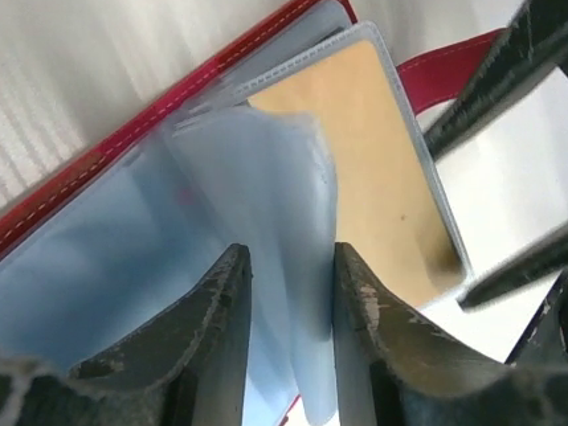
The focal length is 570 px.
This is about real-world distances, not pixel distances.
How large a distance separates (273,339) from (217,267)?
4.4 cm

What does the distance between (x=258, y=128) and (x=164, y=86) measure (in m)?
0.03

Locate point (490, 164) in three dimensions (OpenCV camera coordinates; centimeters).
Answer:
(9.7, -2.3, 26.5)

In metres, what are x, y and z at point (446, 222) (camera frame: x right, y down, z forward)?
(0.049, 0.003, 0.170)

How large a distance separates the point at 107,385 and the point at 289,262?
0.269 feet

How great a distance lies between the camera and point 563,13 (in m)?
0.14

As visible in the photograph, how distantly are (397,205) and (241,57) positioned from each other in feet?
0.20

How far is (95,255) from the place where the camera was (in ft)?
0.43

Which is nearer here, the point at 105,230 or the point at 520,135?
the point at 105,230

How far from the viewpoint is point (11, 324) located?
4.79 inches

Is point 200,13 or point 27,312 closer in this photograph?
point 27,312

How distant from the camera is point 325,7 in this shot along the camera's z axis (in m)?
0.18

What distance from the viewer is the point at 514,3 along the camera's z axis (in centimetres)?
27.0

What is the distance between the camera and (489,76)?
0.15m

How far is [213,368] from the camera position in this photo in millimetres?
82

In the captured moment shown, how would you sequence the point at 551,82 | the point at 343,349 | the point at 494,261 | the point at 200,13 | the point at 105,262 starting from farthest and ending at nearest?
the point at 551,82, the point at 494,261, the point at 200,13, the point at 105,262, the point at 343,349

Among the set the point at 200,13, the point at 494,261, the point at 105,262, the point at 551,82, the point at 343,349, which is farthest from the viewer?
the point at 551,82

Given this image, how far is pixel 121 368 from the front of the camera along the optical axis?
74 mm

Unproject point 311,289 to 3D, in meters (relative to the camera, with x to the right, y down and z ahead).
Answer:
(0.007, 0.019, 0.144)

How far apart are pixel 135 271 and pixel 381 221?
2.71 inches

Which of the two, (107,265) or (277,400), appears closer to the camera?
(107,265)

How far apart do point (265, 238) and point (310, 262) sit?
0.56 inches

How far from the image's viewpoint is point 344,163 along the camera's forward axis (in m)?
0.15
